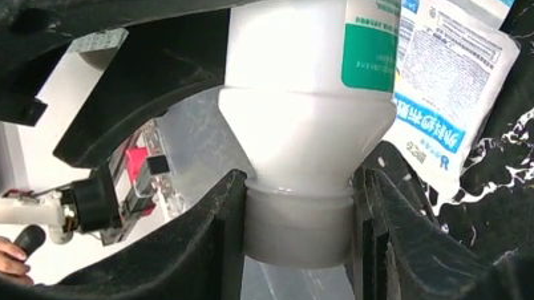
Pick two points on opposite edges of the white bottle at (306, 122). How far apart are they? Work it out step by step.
Actual size ≈ 4.0 cm
Endpoints: (226, 118), (389, 127)
Size in pixels = √((389 − 226)² + (127 − 118)²) = 163 px
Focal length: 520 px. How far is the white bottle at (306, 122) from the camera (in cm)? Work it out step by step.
Distance = focal length × actual size / size in pixels = 520 × 4.0 / 163 = 12.8 cm
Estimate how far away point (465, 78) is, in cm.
29.3
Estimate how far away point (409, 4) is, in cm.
31.9
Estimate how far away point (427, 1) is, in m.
0.307
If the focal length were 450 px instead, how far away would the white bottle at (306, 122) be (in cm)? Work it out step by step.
Distance = focal length × actual size / size in pixels = 450 × 4.0 / 163 = 11.0 cm
